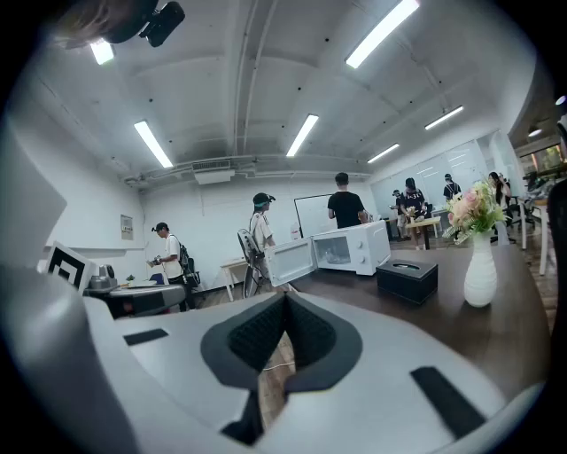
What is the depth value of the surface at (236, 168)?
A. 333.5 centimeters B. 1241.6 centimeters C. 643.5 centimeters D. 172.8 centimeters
A.
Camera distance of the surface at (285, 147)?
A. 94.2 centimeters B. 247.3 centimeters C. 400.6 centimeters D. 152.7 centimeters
C.
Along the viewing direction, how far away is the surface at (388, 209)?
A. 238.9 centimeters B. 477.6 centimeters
B.
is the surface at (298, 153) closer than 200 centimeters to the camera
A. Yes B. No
B.
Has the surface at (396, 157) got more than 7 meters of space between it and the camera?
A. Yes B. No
B.
